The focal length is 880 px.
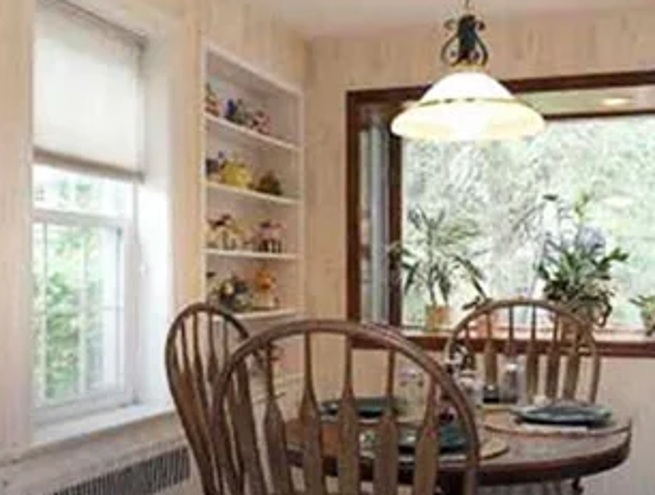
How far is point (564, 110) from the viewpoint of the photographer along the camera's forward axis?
13.8 feet

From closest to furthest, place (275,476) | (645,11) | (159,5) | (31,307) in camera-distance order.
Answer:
1. (275,476)
2. (31,307)
3. (159,5)
4. (645,11)

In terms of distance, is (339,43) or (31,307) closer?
(31,307)

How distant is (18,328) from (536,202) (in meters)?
2.56

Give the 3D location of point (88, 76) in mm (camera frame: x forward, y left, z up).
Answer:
(3142, 795, 568)

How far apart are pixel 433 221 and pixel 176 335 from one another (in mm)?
2087

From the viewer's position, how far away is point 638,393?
3774 mm

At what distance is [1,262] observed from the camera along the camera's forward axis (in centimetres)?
249

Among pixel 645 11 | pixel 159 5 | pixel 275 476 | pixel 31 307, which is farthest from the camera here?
pixel 645 11

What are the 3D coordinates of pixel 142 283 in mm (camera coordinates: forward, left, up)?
(3329, 673, -141)

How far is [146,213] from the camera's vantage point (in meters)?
3.36

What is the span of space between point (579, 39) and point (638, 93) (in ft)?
1.19

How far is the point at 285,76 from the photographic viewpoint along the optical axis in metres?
4.26

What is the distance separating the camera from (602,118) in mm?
4192

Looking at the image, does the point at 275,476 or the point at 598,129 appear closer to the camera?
the point at 275,476

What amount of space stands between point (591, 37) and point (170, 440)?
99.3 inches

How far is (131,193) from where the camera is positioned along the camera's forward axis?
3.37 meters

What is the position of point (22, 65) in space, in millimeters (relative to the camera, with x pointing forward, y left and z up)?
(2605, 836, 496)

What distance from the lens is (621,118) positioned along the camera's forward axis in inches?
164

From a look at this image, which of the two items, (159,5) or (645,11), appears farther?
(645,11)

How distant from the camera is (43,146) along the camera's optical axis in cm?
294

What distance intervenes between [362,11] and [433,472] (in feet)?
9.41

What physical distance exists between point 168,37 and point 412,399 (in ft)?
5.57
